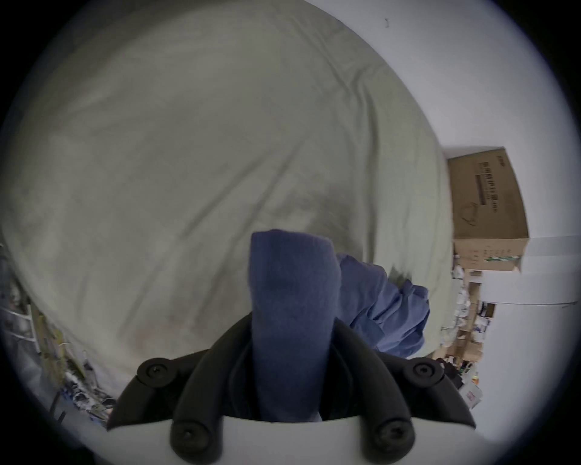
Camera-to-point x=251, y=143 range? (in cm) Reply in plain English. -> It's roughly 15.7cm from the lens.
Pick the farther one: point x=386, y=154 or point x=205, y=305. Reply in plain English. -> That would be point x=386, y=154.
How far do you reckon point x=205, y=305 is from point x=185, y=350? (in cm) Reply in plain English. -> Straight line: 5.6cm.
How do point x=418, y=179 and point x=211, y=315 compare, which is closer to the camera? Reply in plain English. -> Going with point x=211, y=315.
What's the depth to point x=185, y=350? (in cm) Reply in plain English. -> The camera is 12.0cm from point x=185, y=350.
